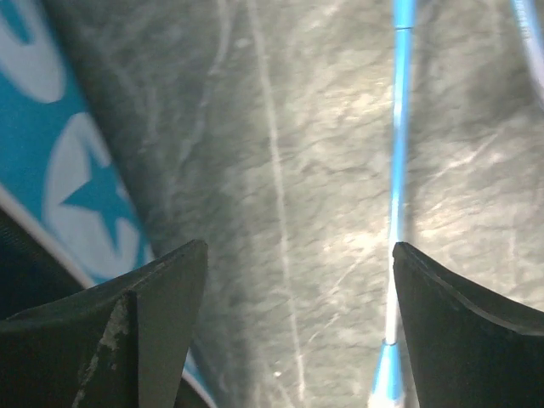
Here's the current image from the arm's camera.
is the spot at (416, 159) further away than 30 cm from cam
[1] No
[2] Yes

1

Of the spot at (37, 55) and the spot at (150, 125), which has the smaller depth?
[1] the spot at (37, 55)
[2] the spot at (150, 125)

1

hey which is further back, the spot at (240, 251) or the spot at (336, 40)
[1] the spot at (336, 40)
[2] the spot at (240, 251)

2

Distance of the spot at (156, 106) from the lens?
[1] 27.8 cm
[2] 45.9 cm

1

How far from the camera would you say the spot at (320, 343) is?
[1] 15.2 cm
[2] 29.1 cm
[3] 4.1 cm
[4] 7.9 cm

2

